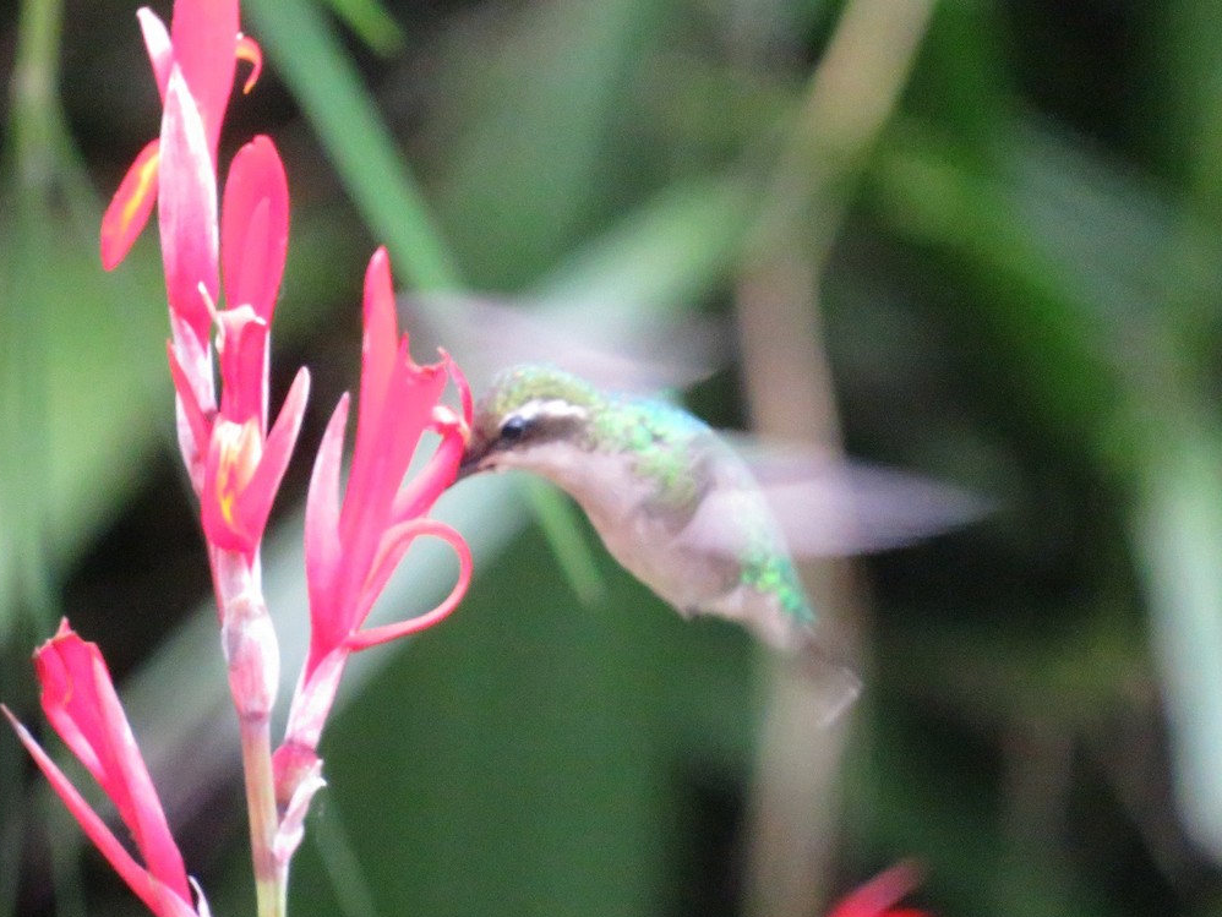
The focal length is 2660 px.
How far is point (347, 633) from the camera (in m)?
0.340
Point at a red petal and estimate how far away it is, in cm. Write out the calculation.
Location: (187, 212)
Edges: (176, 71), (202, 344)
Apparent span = sqrt((202 - 176)^2 + (344 - 71)^2) = 274 px
Real span ≈ 3.5 cm
Distance = focal length * real span / apparent span = 2660 * 3.5 / 274 = 34.0 cm
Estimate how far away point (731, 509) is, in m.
0.513
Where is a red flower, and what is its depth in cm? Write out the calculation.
Location: (377, 500)
Edges: (316, 742), (382, 249)
Apparent span = sqrt((382 - 316)^2 + (742 - 249)^2) = 497 px
Real span ≈ 6.4 cm
Distance = focal length * real span / apparent span = 2660 * 6.4 / 497 = 34.3 cm
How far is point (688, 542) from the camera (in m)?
0.497
